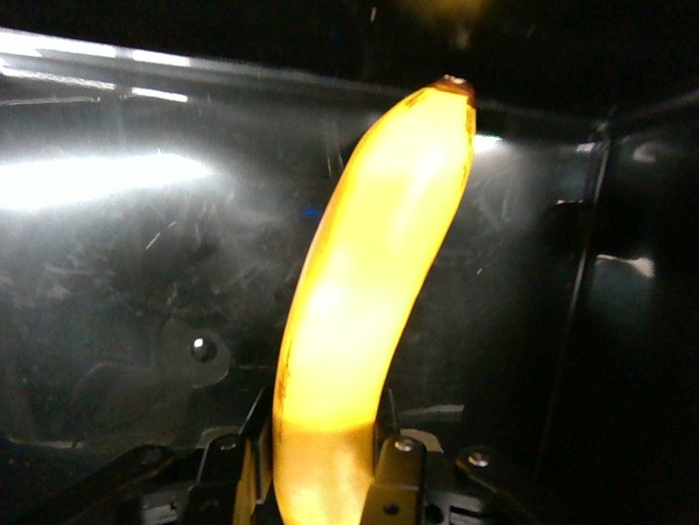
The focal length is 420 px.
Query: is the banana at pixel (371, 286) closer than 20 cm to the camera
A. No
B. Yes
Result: B
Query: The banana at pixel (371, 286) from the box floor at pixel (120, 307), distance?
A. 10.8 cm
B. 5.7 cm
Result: A
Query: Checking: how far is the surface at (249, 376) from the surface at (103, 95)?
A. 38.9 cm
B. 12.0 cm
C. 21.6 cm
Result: B
